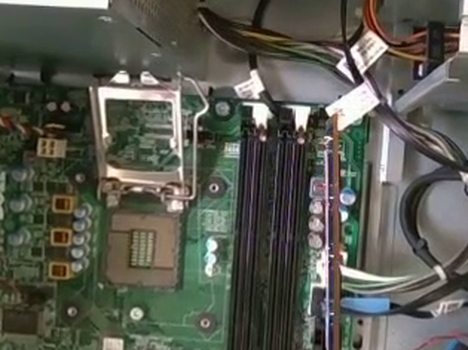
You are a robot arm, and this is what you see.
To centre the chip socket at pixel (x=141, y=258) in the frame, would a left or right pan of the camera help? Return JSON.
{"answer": "left"}
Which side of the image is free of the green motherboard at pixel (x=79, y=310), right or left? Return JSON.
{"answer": "right"}
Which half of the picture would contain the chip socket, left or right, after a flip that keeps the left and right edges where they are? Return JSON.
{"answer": "left"}
